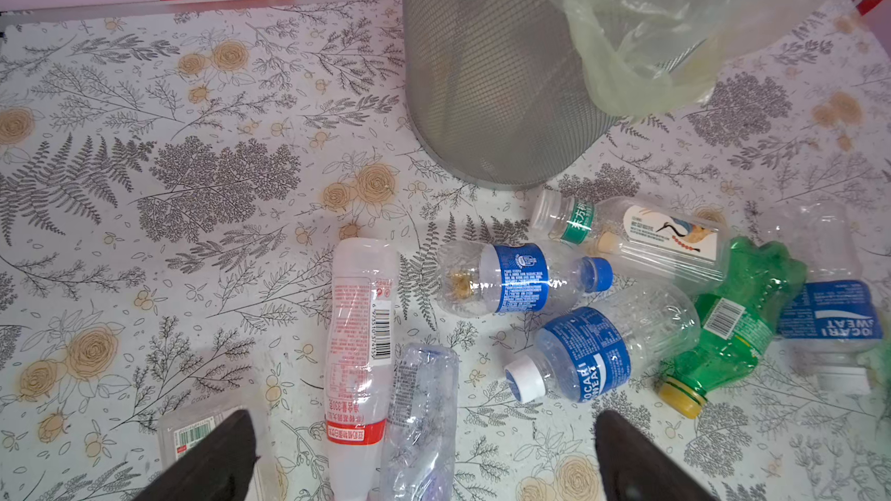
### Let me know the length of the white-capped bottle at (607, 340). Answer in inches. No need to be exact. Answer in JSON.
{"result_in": 6}

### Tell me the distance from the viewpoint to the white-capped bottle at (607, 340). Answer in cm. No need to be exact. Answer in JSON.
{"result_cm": 27}

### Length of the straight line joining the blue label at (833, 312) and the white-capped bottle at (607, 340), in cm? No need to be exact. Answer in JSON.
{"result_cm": 22}

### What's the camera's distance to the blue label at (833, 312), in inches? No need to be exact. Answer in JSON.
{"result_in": 12}

